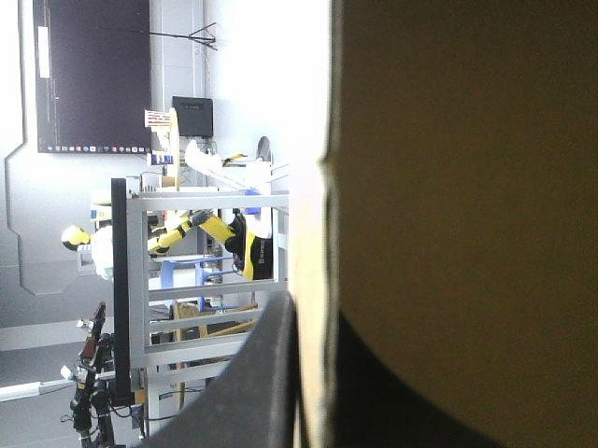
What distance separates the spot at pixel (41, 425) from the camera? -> 3.48 m, roughly.
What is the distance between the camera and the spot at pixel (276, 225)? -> It's about 2.73 m away.
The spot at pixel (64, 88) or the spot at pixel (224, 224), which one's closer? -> The spot at pixel (224, 224) is nearer the lens.
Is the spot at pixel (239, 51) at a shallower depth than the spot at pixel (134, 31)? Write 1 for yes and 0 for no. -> 1
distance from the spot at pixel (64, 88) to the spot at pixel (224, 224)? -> Approximately 2.51 m.
